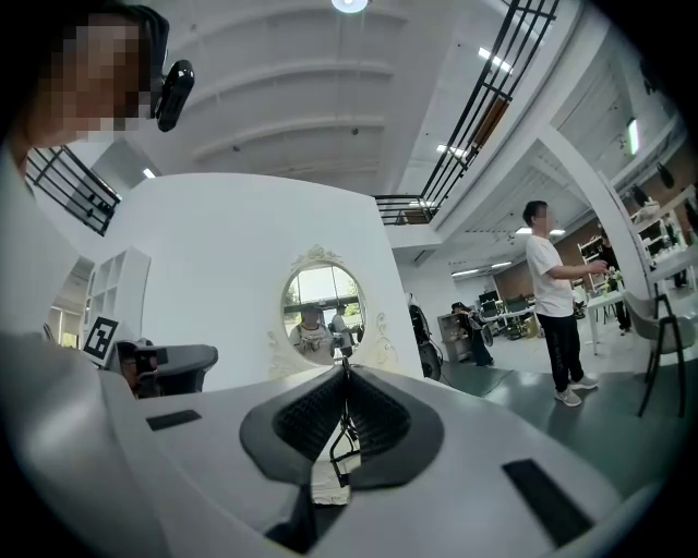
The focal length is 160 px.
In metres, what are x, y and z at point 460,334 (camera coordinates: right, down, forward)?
(2.502, 1.185, 3.230)

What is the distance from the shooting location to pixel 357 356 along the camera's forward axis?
30.05 inches

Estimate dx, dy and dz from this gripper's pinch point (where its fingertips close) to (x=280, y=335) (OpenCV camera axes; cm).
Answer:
(-34.5, 21.6, 66.4)

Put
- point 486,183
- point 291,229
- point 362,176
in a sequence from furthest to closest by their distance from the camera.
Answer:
point 362,176 > point 486,183 > point 291,229

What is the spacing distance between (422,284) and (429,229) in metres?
1.48

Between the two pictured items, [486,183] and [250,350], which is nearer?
[250,350]

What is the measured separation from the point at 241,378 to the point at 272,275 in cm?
58.2

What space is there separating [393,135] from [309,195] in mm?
3868

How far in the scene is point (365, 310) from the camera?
84.9cm

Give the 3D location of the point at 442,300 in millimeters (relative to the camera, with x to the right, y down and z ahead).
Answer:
(2276, 455, 3756)

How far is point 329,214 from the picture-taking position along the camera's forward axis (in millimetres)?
1042

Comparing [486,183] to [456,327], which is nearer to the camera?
[486,183]

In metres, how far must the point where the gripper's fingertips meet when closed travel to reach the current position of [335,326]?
0.79

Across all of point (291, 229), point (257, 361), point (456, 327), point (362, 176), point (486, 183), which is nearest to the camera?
point (257, 361)

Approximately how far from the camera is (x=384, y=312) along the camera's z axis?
33.69 inches

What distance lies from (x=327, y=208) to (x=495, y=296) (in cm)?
605.0

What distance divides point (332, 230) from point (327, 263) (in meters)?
0.22

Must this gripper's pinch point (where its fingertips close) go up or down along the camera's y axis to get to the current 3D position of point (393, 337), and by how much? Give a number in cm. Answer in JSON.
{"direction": "down", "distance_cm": 23.7}

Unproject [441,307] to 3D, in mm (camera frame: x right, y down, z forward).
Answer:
(2209, 634, 3686)

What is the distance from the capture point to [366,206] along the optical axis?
1116 millimetres

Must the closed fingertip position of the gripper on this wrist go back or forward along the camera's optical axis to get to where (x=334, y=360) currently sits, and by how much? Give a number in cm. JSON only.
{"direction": "forward", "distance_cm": 68.3}

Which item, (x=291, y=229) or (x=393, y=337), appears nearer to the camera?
(x=393, y=337)

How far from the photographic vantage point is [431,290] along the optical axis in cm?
381.4

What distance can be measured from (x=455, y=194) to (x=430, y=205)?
1000 millimetres

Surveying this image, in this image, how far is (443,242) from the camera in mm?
2795

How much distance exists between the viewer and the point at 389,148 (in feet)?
11.60

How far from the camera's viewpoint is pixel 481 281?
4.77 m
